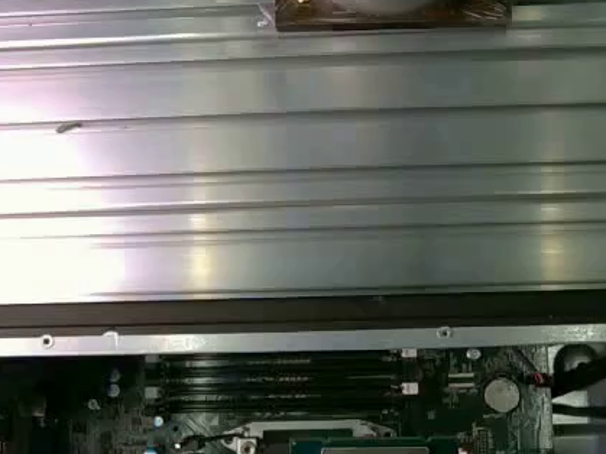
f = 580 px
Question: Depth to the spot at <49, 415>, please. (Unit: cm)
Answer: approx. 33.7 cm

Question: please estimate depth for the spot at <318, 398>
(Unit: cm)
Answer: approx. 33.2 cm

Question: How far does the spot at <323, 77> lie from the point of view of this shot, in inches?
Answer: approx. 15.8 in

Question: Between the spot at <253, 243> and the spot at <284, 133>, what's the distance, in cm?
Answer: approx. 7.8 cm

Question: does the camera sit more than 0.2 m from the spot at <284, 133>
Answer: yes

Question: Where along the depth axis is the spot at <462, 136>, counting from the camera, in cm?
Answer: approx. 38.8 cm

